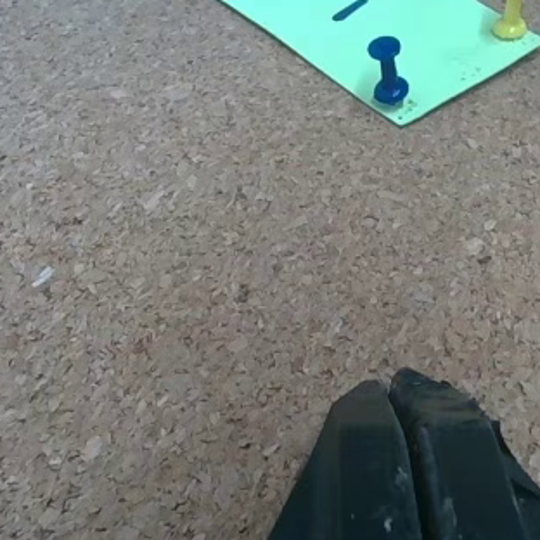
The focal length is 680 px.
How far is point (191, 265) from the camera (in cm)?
12.2
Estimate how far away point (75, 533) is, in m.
0.093
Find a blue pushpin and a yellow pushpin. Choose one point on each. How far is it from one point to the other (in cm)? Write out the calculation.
Blue pushpin: pixel (390, 92), depth ≈ 14.9 cm
Yellow pushpin: pixel (507, 26), depth ≈ 16.7 cm
Difference across the image ≈ 3.9 cm
Depth difference = 16.7 - 14.9 = 1.8 cm
Total distance = sqrt(difference across the image^2 + depth difference^2) = sqrt(3.9^2 + 1.8^2) = 4.3 cm
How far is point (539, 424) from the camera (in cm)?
10.7
